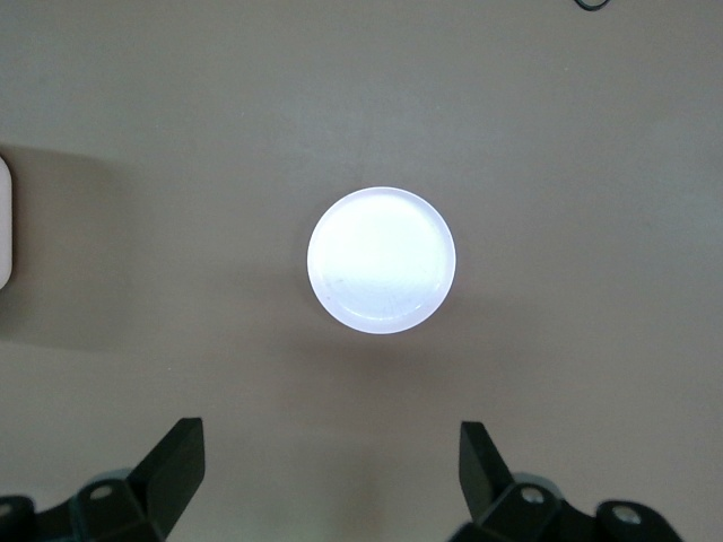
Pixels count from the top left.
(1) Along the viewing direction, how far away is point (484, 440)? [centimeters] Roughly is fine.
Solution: The camera is 13 cm from point (484, 440).
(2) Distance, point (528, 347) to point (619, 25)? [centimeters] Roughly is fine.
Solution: Best guess: 41 cm.
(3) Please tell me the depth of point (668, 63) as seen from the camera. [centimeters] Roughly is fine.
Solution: The depth is 52 cm.
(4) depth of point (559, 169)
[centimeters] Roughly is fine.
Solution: About 54 cm.
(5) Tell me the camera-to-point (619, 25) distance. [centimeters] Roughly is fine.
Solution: About 52 cm.
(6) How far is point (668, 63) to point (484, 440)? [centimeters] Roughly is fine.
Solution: Just about 60 cm.
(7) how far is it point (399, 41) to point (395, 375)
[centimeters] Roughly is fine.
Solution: My estimate is 42 cm.
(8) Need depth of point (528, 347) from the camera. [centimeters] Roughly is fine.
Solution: Its depth is about 58 cm.
